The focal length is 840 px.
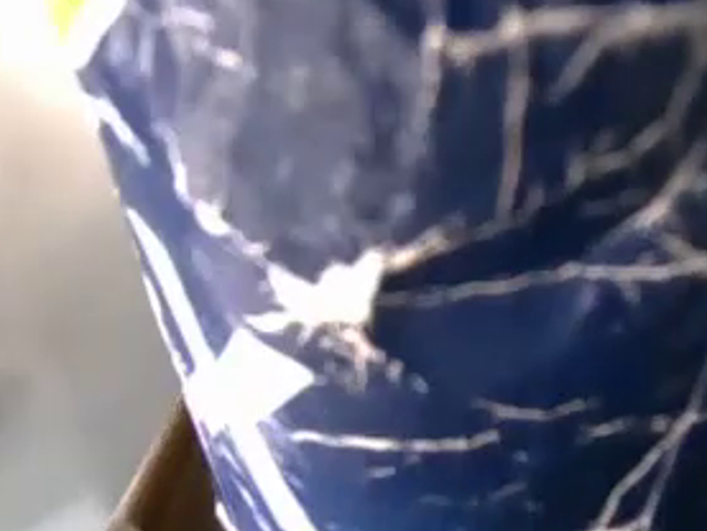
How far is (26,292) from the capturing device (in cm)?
26.3

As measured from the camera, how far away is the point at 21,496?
217 mm

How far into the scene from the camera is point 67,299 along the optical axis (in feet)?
0.85

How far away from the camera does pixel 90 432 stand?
228 mm
